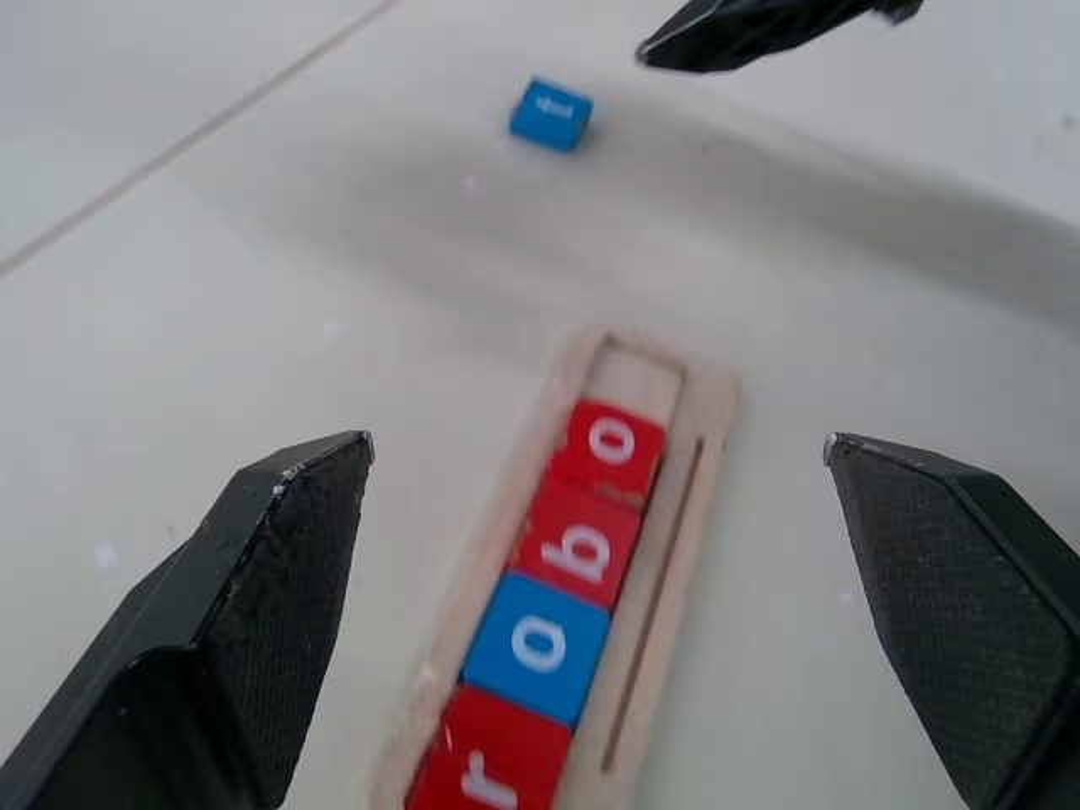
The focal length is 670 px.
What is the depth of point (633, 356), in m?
0.236
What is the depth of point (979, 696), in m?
0.067
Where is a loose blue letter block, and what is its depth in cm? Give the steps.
Position in the image: (552, 113)
Endpoints: (518, 103), (583, 130)
Apparent span = √((583 - 518)² + (130 - 103)²) = 70 px
Actual span ≈ 2.9 cm
Distance = focal length × actual span / apparent span = 670 × 2.9 / 70 = 27.8 cm
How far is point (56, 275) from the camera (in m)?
0.212
